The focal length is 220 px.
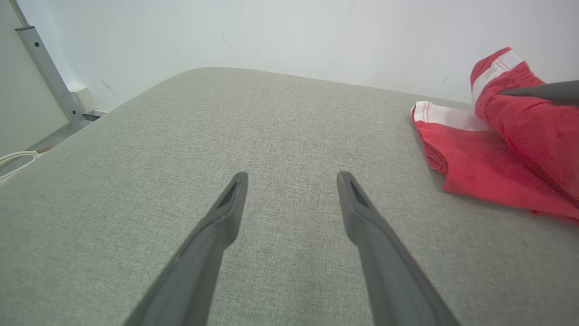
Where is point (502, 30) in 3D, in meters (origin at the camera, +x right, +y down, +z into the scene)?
(0.483, -0.323, 0.469)

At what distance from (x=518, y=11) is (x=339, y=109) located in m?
0.516

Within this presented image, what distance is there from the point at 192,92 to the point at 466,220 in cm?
39.1

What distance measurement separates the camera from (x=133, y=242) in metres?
0.165

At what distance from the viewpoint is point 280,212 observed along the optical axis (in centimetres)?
18.8

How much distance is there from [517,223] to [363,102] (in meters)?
0.244

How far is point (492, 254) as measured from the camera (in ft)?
0.562

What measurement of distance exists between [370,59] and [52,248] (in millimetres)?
663

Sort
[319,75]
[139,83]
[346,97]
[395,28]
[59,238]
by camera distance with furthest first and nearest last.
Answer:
[139,83] → [319,75] → [395,28] → [346,97] → [59,238]

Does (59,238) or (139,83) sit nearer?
(59,238)

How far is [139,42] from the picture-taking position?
2.073 feet

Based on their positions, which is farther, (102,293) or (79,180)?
(79,180)

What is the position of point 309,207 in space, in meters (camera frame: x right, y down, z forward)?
(0.016, 0.031, 0.193)

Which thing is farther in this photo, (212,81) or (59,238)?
(212,81)

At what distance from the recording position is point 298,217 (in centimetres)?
18.6

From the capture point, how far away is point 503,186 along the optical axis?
0.194 meters

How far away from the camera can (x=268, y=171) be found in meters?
0.219

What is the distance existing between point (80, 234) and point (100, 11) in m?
0.776

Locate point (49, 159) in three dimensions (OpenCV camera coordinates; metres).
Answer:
(-0.272, -0.014, 0.231)

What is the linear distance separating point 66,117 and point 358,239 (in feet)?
3.360

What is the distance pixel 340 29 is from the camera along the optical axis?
53.4cm

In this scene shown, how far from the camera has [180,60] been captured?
64.7 cm

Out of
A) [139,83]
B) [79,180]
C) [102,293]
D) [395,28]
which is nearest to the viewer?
[102,293]
